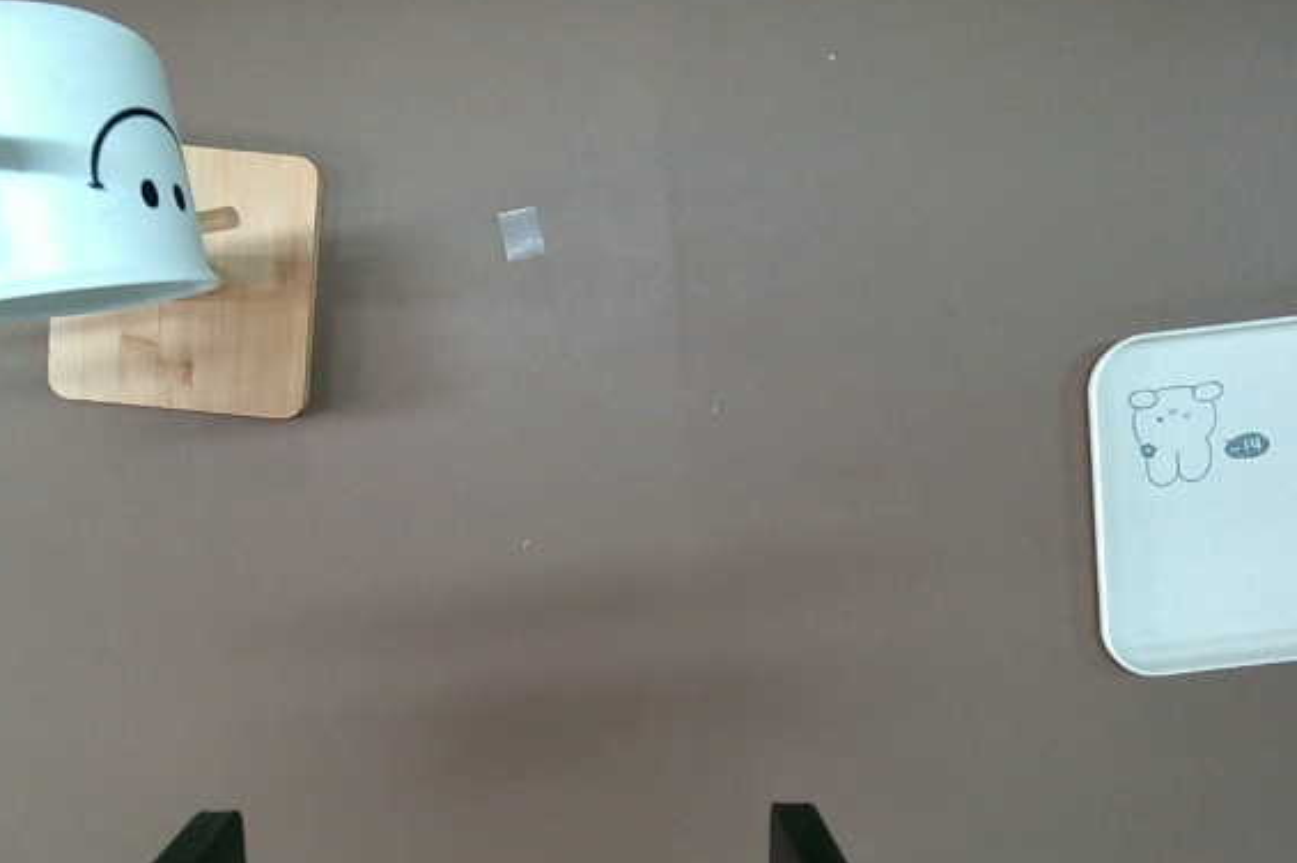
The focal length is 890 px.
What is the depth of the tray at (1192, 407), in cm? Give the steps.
Actual size ~ 21.7 cm
Edge pixels: (1192, 331), (1192, 671)
Apparent size = 671 - 331 = 340 px
Depth = focal length * actual size / apparent size = 890 * 21.7 / 340 = 56.8 cm
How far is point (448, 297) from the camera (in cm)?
55.4
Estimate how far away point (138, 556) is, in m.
0.571
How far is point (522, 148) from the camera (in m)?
0.545
